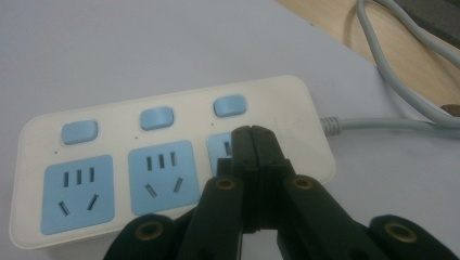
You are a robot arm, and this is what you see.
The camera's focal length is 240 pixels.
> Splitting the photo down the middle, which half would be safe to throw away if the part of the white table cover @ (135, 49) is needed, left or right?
right
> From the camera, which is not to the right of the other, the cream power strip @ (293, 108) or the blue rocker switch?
the blue rocker switch
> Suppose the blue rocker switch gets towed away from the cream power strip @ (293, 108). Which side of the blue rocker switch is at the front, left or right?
left
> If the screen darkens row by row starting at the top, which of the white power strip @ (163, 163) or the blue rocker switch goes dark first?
the blue rocker switch
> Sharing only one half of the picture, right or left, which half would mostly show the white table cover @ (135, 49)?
left
